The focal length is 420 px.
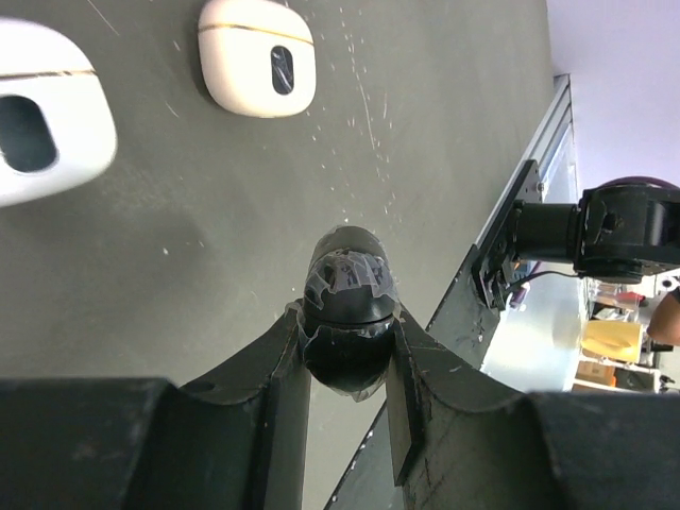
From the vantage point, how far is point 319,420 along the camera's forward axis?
244 millimetres

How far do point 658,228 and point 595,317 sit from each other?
70.5 centimetres

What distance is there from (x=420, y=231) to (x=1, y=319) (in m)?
0.25

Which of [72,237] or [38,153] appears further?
[72,237]

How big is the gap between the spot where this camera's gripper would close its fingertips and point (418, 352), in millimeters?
57

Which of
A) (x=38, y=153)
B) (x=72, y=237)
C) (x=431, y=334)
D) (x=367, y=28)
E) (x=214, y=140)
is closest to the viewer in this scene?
(x=38, y=153)

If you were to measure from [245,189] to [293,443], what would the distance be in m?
0.12

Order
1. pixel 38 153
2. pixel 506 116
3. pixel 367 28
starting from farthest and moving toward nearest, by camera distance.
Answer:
pixel 506 116 > pixel 367 28 > pixel 38 153

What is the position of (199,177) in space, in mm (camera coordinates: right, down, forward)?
(-60, -32, 169)

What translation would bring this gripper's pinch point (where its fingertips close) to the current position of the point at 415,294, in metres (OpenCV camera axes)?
(0.053, 0.011, 0.170)

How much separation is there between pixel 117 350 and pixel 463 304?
0.30m

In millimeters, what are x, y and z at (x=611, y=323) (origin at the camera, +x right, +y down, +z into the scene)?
(571, 146, 883)

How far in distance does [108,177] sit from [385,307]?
0.11 metres

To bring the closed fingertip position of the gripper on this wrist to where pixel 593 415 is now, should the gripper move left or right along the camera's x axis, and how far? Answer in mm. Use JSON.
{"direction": "right", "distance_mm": 18}

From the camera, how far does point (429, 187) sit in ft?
1.05

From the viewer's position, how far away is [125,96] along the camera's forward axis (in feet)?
0.47

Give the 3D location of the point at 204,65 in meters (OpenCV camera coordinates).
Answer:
(-0.053, -0.072, 0.156)

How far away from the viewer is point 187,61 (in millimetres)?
160

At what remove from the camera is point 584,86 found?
61.0 cm

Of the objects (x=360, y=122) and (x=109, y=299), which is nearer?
(x=109, y=299)

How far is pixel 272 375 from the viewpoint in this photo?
0.08 m

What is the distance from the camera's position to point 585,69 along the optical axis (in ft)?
1.95

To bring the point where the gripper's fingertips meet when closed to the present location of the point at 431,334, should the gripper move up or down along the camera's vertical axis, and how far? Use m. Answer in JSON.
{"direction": "down", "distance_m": 0.046}

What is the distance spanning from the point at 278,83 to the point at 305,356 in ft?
0.38

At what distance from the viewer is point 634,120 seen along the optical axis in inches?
24.05

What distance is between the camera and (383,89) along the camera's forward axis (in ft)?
0.86

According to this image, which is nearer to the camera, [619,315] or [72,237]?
[72,237]
